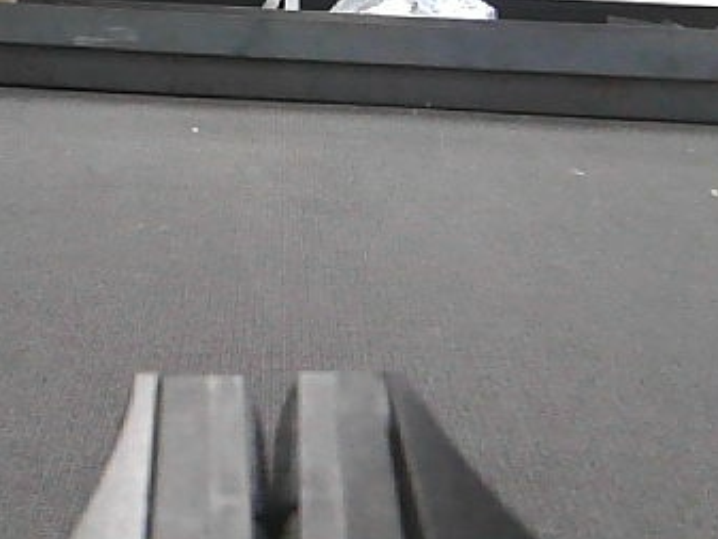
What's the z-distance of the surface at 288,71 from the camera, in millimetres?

932 millimetres

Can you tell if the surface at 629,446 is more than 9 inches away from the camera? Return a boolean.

True

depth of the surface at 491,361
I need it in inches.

19.9 inches

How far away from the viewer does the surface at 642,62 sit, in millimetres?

949 millimetres

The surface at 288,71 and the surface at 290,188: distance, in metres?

0.252 metres

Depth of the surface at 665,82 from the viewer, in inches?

37.8 inches

